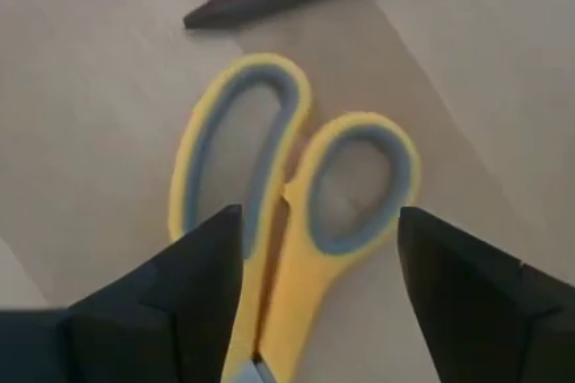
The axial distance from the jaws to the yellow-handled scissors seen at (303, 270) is 0.5 inches.
